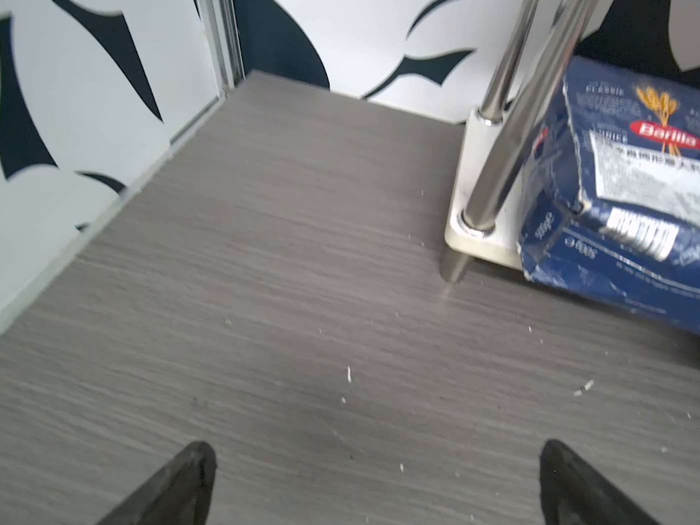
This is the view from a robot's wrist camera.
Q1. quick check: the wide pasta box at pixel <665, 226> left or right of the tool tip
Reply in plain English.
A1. To line up with the wide pasta box at pixel <665, 226>, the gripper must shift right.

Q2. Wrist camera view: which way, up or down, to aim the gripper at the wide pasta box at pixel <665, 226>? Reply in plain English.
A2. In the wrist camera image, pointing straight at the wide pasta box at pixel <665, 226> requires the gripper to move up.

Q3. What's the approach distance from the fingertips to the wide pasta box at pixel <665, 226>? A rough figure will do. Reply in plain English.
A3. The wide pasta box at pixel <665, 226> lies ahead of the gripper tips, along the gripper axis, by 11 cm.

